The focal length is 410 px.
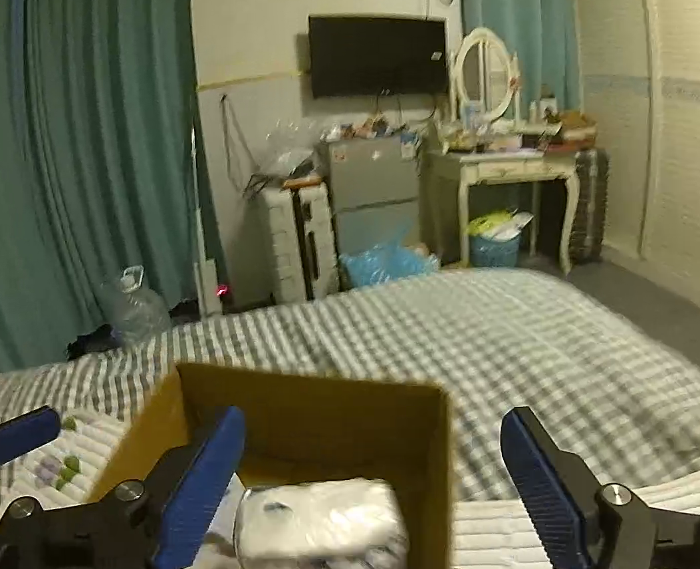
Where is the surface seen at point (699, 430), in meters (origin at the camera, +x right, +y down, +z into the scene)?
(0.324, 0.134, 0.258)

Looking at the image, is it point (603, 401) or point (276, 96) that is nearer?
point (603, 401)

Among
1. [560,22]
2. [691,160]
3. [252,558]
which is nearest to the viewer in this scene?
[252,558]

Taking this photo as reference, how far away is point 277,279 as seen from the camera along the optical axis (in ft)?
5.629

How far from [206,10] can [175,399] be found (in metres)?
1.931

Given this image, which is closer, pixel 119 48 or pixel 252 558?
pixel 252 558

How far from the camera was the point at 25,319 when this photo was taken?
4.252 ft

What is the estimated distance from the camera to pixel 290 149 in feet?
5.478

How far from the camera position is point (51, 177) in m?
1.554

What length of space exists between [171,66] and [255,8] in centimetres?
47.9

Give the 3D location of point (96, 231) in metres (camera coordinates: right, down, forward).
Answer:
(-1.277, -0.274, 1.757)

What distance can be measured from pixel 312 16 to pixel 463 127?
921 mm

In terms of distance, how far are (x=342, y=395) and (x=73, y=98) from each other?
2054mm

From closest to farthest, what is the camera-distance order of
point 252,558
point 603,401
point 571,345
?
point 252,558, point 603,401, point 571,345

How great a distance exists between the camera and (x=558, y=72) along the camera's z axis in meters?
1.986

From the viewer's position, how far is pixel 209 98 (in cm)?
169.4

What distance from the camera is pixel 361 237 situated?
68.63 inches

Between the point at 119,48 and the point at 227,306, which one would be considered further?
the point at 227,306

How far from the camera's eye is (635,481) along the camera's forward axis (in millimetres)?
253

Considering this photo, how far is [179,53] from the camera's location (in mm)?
1623

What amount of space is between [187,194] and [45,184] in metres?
0.766

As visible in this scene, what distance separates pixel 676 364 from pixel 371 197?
145.4cm

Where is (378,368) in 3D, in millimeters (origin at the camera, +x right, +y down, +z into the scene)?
(31, 93, 446)
